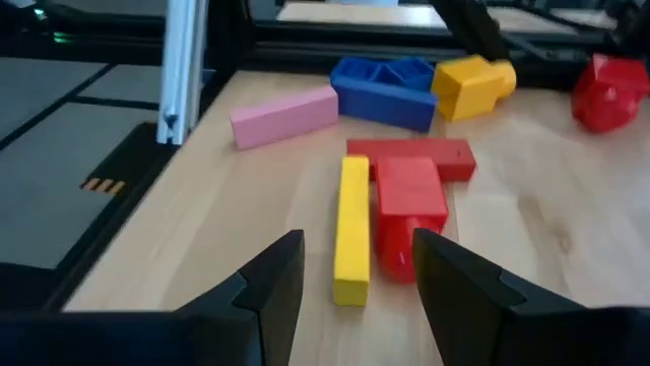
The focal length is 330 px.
(1) How far does the TCP still need to travel forward to reach the level of the red T-shaped block seen at column 411, row 193?
Solution: 4.1 centimetres
(2) Say whether the arm needs to shift left or right to align with the pink bar seen at column 285, row 114.
Solution: left
(3) In order to align with the blue block seen at column 391, row 81, should the arm translate left or right?
Solution: right
(4) If the gripper moves 1.6 centimetres in the direction it points, is it still short of the yellow bar seen at column 352, row 229, or not?
Solution: yes
(5) After a 6 centimetres push forward along its pointing axis, is the end effector still shy of the pink bar seen at column 285, row 114?
Solution: yes
(6) In end-effector terms, how much left/right and up/down until the tool tip points at the red T-shaped block seen at column 411, row 193?
Solution: right 2.7 centimetres; up 0.0 centimetres
